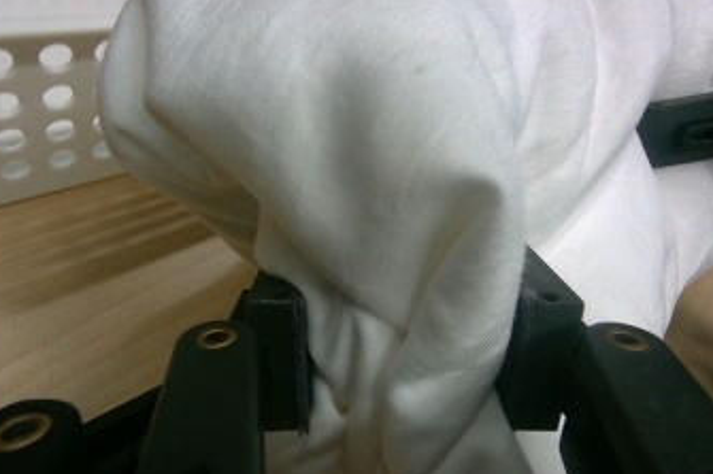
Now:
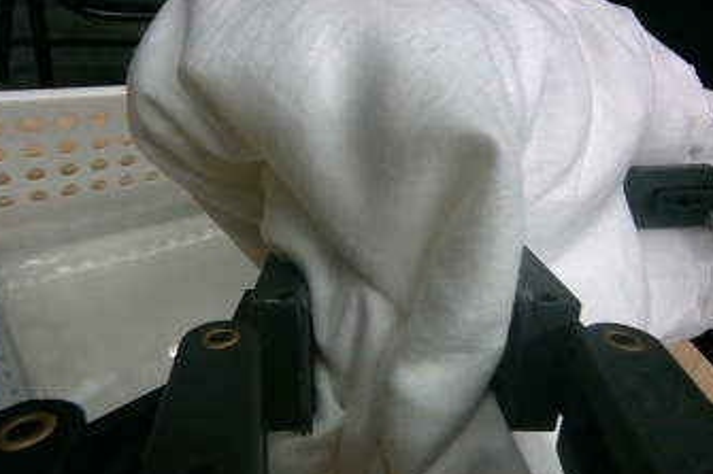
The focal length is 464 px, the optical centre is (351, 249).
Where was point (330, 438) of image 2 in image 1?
moved
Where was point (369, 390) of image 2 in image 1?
moved
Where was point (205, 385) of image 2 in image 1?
on the gripper
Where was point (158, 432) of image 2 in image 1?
on the gripper
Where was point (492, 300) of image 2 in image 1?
moved
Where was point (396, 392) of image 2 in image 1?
moved
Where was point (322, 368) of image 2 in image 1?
moved
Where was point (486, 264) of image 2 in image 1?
moved
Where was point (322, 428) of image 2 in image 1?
moved
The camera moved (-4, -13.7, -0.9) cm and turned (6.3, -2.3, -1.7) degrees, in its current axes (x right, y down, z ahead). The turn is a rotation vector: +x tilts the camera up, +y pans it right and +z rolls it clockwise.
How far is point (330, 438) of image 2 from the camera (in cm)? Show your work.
In image 1: it moved, so can't triangulate
Depth by eye ≈ 8.7 cm
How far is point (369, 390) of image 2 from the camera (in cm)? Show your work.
In image 1: it moved, so can't triangulate
Depth by eye ≈ 8.2 cm
